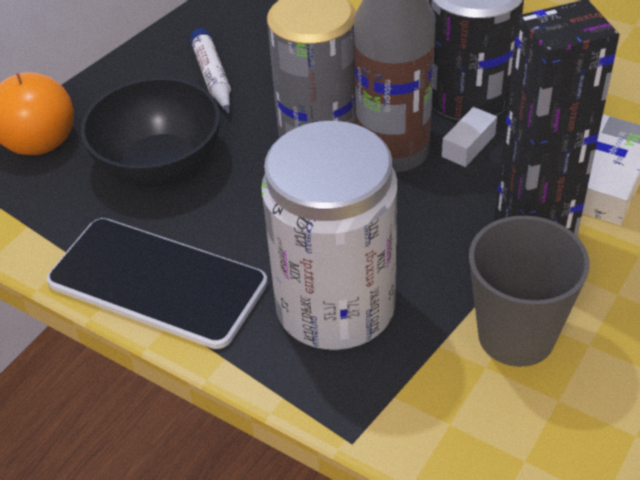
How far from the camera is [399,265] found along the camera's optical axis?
0.73 meters

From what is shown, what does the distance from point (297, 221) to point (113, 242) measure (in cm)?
20.8

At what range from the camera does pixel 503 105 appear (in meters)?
0.83

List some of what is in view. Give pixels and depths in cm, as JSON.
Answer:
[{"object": "can", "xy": [312, 62], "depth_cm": 73.8}, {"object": "box", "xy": [555, 112], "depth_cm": 61.8}]

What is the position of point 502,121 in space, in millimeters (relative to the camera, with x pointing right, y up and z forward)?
(151, 98, 837)

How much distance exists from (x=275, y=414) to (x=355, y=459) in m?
0.06

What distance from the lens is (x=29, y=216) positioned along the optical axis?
78.5cm

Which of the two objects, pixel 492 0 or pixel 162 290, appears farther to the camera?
pixel 492 0

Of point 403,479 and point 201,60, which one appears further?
point 201,60

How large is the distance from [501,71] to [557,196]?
0.541 ft

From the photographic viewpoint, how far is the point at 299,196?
0.59 m

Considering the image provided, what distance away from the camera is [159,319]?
2.290ft

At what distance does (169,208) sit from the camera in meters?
0.78

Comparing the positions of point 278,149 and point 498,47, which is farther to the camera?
point 498,47

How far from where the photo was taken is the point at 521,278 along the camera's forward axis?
68.2cm

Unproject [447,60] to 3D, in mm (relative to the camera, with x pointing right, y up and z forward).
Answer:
(101, 142, 797)

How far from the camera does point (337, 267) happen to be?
0.62 m

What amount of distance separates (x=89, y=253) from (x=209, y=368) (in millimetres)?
139
